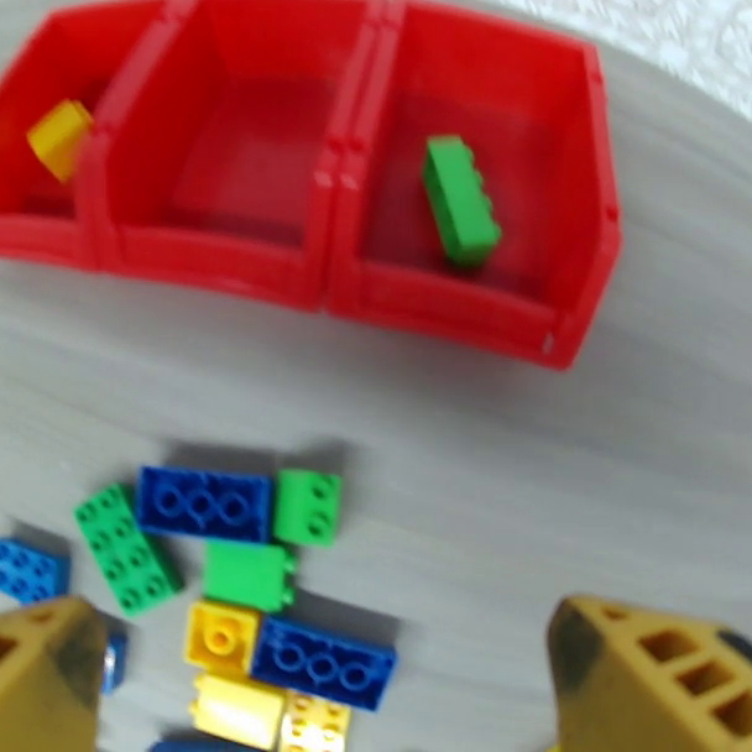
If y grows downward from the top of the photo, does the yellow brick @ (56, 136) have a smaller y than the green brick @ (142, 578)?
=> yes
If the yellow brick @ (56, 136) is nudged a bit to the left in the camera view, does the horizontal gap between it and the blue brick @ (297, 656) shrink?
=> no
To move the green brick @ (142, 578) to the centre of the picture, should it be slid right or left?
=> right
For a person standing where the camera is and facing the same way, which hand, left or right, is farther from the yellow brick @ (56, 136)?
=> right
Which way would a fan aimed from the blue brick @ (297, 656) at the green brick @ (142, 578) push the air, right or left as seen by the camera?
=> left
